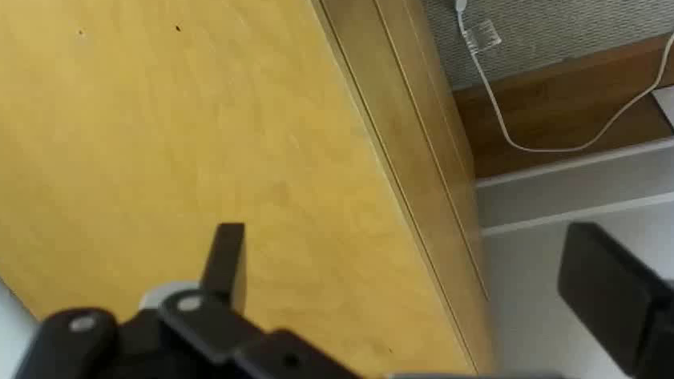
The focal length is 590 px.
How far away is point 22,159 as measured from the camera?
0.560 m

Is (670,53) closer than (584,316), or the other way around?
(584,316)

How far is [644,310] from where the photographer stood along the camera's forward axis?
129 mm

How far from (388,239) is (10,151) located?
379 mm

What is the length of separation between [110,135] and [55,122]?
0.177ft

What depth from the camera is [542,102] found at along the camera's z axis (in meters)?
1.247

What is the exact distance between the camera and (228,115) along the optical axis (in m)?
0.502

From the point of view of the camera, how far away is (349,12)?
54.0 cm

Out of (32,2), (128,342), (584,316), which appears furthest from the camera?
(32,2)

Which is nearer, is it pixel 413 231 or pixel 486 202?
pixel 413 231

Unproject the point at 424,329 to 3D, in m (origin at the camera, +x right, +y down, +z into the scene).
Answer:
(0.088, 0.143, 0.612)

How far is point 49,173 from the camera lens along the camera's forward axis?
56.5 centimetres

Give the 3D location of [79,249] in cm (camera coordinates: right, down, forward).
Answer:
(-27.9, 6.5, 61.8)

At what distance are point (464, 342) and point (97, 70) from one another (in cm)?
45.8

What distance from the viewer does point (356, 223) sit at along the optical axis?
0.549m

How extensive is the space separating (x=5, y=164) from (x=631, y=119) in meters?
1.159

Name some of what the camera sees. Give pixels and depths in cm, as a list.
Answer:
- table [159,125]: 51.7 cm

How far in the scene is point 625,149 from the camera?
1279 mm
